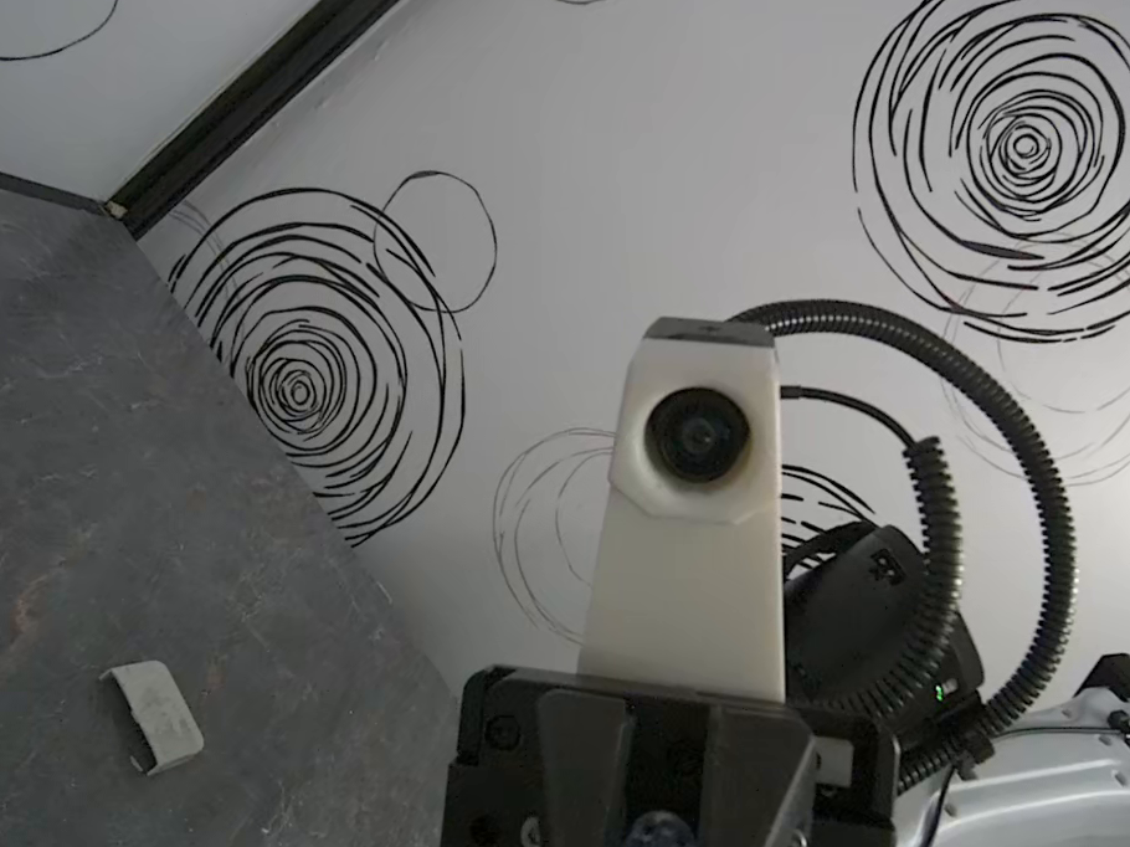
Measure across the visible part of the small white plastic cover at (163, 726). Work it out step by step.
True size ≈ 5.5 cm
Edge pixels: (135, 663), (180, 763)
Apparent size = √((180 - 135)² + (763 - 663)²) = 110 px
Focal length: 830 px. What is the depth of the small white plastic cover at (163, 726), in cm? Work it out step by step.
Distance from the camera = focal length × true size / apparent size = 830 × 5.5 / 110 = 41.5 cm
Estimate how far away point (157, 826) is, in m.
0.408
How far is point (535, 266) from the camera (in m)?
0.769
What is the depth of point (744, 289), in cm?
75.5
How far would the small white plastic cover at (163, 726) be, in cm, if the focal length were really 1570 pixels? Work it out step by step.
Distance from the camera = focal length × true size / apparent size = 1570 × 5.5 / 110 = 78.5 cm
